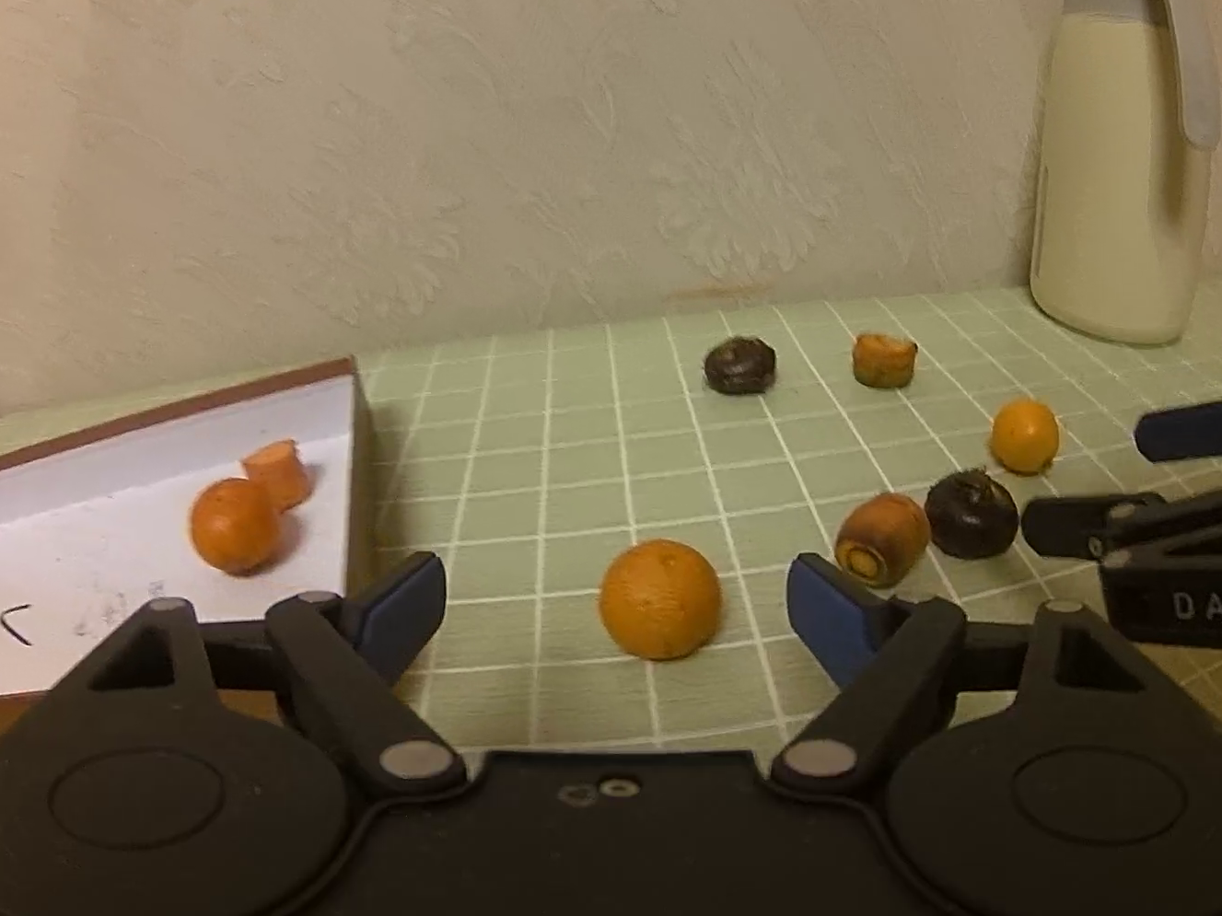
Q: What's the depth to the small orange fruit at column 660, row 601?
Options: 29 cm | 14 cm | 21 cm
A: 21 cm
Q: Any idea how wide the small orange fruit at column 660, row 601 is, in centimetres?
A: 4 cm.
